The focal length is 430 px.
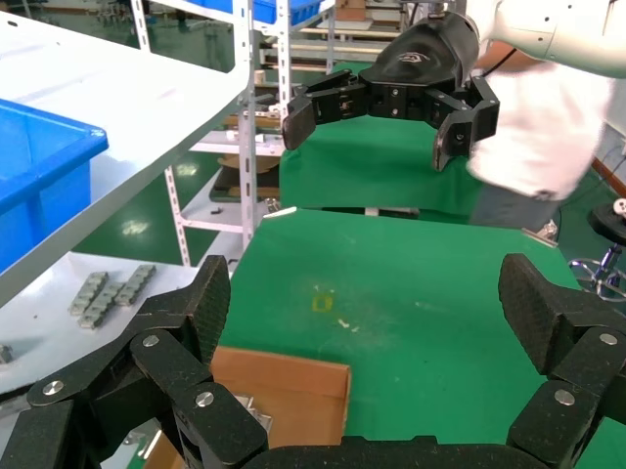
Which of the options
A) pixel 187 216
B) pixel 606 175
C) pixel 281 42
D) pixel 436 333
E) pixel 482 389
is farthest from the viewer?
pixel 606 175

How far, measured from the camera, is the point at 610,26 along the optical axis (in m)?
0.48

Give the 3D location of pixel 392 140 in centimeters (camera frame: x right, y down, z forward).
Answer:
(25.9, -30.6, 137.3)

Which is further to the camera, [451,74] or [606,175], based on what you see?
[606,175]

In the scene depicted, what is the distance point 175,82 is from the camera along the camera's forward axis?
26.59 inches

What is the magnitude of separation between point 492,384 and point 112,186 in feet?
1.72

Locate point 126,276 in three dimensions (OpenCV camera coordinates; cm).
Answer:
(-38.1, 8.6, 88.9)

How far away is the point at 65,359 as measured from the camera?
720 mm

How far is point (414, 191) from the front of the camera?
1434mm

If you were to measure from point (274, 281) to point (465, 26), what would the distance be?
49.1 cm

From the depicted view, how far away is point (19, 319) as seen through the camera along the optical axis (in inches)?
31.29

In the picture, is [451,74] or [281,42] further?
[281,42]

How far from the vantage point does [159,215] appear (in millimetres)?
2530

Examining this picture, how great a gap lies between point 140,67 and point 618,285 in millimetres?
2270

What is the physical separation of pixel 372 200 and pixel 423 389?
975 mm

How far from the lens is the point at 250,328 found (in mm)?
642

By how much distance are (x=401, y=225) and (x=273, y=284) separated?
32.5 cm

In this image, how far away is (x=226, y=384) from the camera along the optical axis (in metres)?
0.55

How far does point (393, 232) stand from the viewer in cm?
87.7

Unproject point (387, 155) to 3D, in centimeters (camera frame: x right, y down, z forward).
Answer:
(24.5, -25.7, 138.3)

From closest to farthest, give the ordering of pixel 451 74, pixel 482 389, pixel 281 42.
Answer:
pixel 451 74, pixel 482 389, pixel 281 42

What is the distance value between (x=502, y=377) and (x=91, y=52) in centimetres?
81.9

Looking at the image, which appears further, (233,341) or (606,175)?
(606,175)
